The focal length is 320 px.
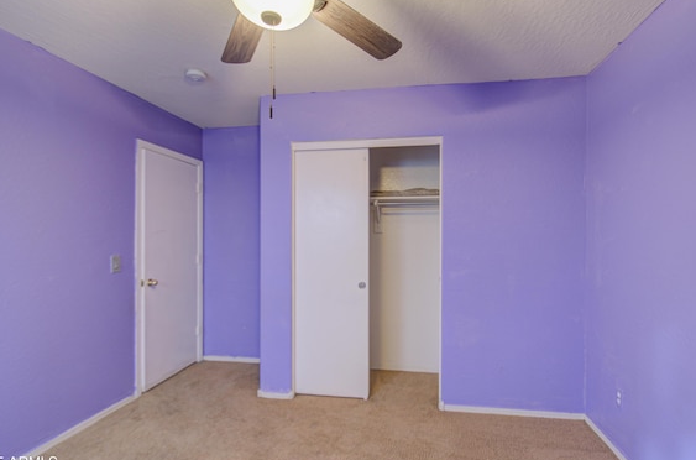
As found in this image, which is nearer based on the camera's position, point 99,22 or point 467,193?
point 99,22

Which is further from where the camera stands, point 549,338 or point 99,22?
point 549,338

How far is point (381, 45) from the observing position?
53.1 inches

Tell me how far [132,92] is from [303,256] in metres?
1.89

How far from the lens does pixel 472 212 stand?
2.36 metres

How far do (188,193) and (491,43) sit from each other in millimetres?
2954

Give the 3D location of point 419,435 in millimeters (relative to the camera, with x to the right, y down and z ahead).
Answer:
(478, 1351, 2102)

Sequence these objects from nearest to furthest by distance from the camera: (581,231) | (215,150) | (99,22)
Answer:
1. (99,22)
2. (581,231)
3. (215,150)

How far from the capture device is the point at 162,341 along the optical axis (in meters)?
2.98

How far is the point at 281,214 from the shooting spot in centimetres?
264

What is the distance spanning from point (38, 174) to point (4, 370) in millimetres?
1118

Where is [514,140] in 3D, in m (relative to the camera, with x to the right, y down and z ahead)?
(1.24, -0.67, 2.29)

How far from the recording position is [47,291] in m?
2.10

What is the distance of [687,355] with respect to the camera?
1.35 meters

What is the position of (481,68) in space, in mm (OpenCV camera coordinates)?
(925, -1114, 2132)

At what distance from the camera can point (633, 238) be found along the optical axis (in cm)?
171

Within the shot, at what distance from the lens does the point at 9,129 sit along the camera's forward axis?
1.92 m

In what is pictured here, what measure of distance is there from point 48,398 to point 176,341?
1063mm

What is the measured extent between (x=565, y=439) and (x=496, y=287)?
3.35 ft

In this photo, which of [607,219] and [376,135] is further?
[376,135]

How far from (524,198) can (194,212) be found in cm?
309

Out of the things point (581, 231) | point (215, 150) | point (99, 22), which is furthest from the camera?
point (215, 150)

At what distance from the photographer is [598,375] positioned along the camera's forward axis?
2.03 meters
